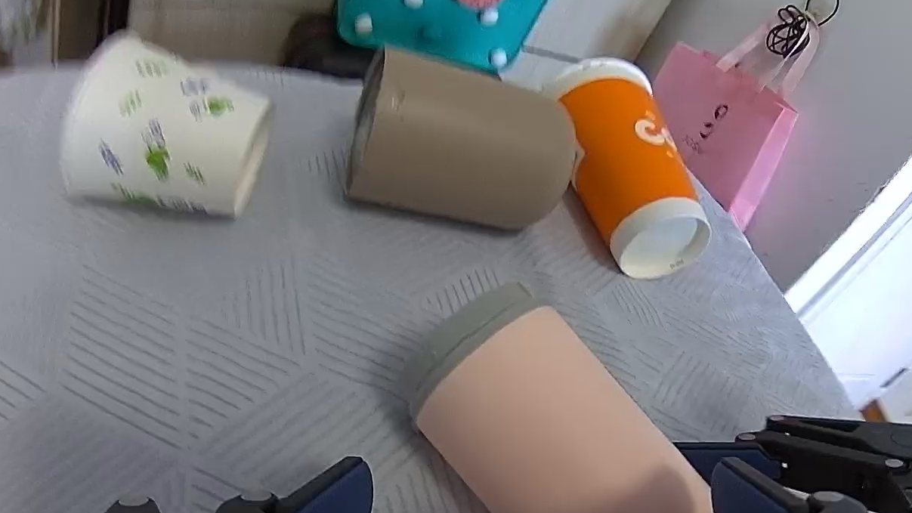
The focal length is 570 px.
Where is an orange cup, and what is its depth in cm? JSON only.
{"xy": [632, 184], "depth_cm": 30.6}
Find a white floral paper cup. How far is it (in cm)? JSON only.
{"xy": [158, 129], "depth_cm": 16.5}
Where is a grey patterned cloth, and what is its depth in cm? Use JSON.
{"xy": [107, 351], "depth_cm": 15.6}
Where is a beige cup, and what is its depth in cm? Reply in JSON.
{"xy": [527, 415], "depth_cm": 15.9}
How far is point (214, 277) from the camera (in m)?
0.197
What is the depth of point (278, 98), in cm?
28.5
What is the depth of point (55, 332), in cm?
14.8
